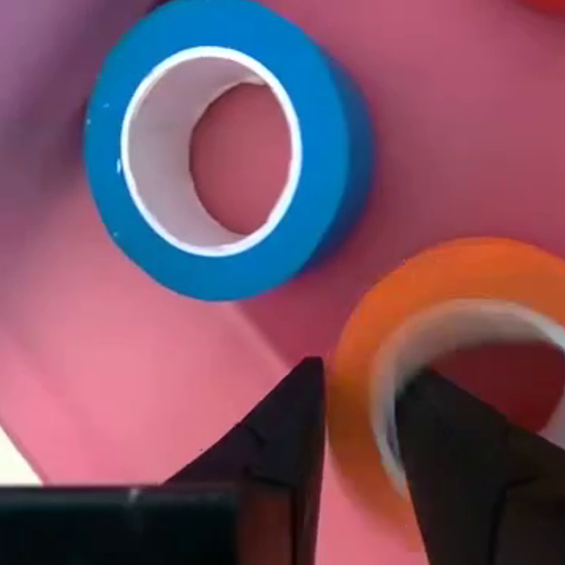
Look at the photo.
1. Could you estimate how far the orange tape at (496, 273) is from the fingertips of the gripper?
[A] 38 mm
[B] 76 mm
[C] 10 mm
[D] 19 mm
A
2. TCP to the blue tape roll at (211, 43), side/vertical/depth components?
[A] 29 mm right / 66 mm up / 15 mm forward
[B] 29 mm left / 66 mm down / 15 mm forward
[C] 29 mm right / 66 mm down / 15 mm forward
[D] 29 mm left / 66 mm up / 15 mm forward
D
